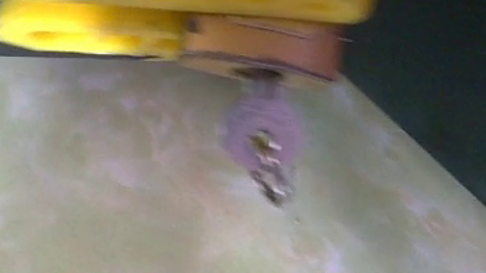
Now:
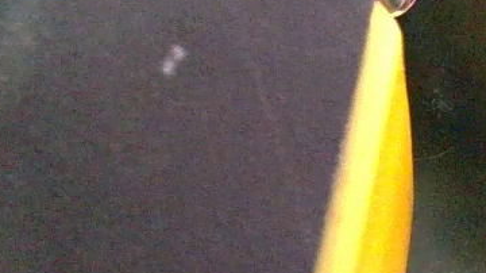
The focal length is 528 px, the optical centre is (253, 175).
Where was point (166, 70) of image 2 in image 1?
out of view
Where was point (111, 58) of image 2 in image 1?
out of view
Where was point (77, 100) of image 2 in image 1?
out of view
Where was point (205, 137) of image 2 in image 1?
out of view
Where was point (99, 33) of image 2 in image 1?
out of view
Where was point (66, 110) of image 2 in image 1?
out of view
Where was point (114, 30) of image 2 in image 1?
out of view
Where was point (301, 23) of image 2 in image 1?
out of view
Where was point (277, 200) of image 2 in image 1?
out of view
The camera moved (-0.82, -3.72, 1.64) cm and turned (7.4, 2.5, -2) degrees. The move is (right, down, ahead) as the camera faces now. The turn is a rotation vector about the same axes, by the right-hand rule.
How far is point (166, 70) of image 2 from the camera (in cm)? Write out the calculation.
In image 1: out of view, so can't triangulate
Estimated depth ~ 4.1 cm
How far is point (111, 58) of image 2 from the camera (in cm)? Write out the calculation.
In image 1: out of view, so can't triangulate
Estimated depth ~ 3.9 cm
